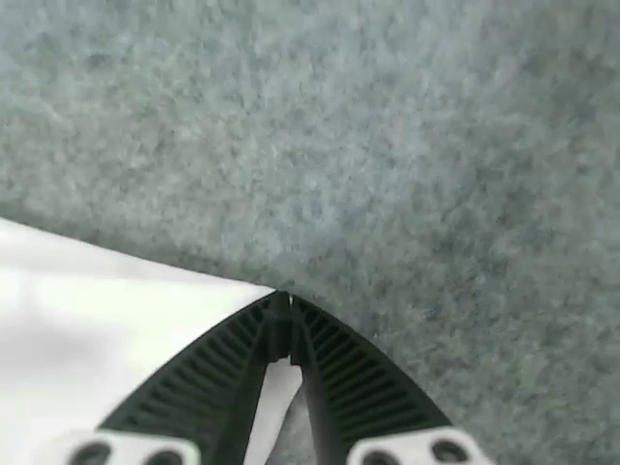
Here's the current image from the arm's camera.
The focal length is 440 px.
* **closest to lens, pixel (493, 140) or pixel (380, 443):** Pixel (380, 443)
* **measured distance pixel (493, 140) to pixel (541, 138):** 1.4 centimetres
* **pixel (369, 77) z-depth:** 12.4 centimetres
* **line length pixel (380, 343) to pixel (380, 443):** 5.6 centimetres
* **measured distance pixel (469, 132) to pixel (369, 77):** 3.3 centimetres
* **camera-to-pixel (469, 132) distance:** 12.6 centimetres
* **pixel (362, 238) depth value:** 12.7 centimetres
